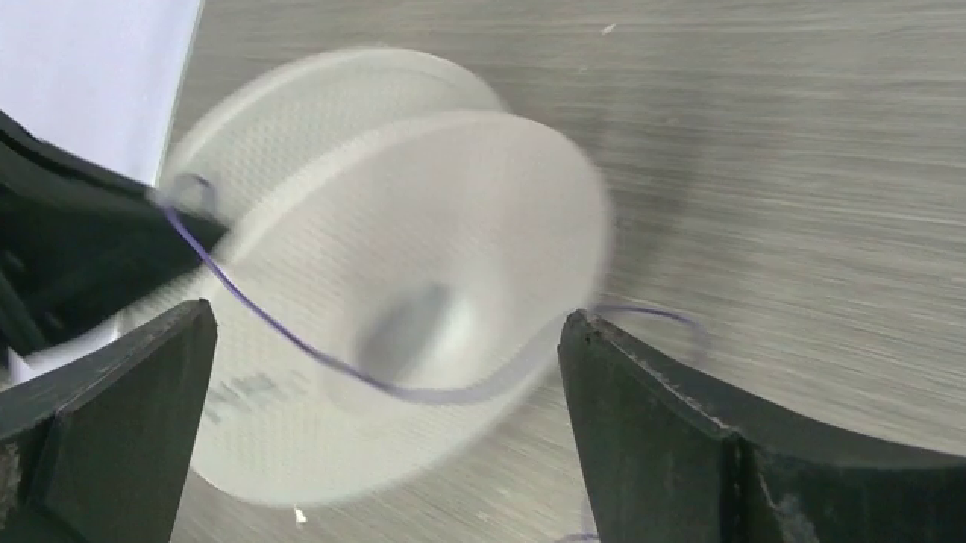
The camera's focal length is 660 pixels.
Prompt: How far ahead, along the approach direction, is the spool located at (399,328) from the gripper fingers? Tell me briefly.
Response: I'd say 5.8 cm.

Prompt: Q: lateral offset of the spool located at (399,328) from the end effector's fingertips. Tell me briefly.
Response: 0.4 cm to the right or so.

